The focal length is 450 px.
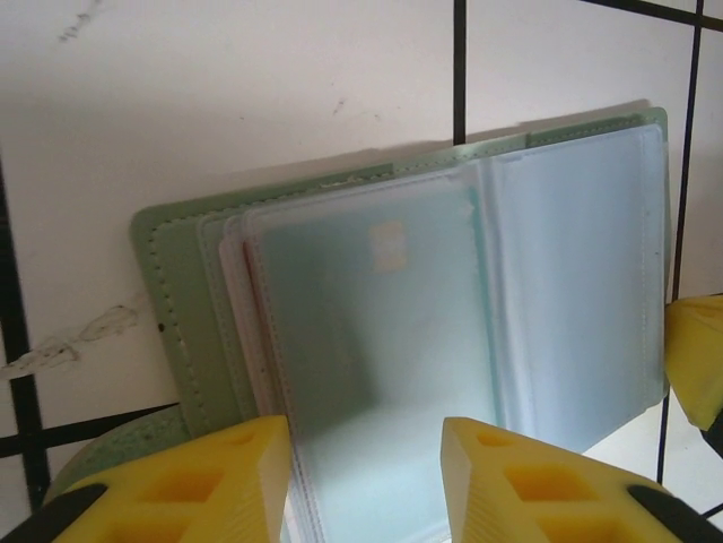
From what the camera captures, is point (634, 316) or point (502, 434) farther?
point (634, 316)

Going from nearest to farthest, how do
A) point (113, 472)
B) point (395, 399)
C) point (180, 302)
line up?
point (113, 472) → point (180, 302) → point (395, 399)

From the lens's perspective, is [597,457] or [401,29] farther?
[597,457]

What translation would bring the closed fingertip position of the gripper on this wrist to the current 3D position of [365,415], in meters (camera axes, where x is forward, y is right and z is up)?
(0.016, 0.000, -0.001)

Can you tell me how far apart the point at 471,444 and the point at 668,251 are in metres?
0.13

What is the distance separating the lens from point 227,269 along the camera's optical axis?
0.09 meters

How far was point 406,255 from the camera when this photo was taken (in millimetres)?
109

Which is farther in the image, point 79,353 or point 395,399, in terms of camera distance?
point 395,399

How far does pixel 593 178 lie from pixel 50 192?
0.450 ft

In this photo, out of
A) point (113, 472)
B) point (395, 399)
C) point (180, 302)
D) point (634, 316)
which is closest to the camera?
point (113, 472)

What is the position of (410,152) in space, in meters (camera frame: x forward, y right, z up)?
(0.110, 0.013, 0.030)

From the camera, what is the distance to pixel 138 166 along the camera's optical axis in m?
0.09

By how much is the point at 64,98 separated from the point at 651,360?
18.6 centimetres

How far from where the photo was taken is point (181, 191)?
0.09 m

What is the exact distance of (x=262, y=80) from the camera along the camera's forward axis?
9.3 cm

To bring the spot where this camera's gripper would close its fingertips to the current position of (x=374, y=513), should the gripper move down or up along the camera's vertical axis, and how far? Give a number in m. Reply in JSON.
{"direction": "down", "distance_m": 0.028}

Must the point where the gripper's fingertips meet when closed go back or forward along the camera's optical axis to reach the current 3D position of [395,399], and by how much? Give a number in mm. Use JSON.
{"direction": "forward", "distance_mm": 19}

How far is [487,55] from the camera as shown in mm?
116

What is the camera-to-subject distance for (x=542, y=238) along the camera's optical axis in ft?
0.41

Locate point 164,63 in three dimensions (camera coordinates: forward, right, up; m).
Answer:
(0.085, -0.037, 0.040)

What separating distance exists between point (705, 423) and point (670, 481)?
0.07 metres

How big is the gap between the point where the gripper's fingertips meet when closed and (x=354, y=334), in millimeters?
24

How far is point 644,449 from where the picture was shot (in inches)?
6.71

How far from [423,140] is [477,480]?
78 millimetres

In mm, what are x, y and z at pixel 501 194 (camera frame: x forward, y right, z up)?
(118, 37, 21)

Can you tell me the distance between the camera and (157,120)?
0.282 ft

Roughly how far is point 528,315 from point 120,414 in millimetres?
105
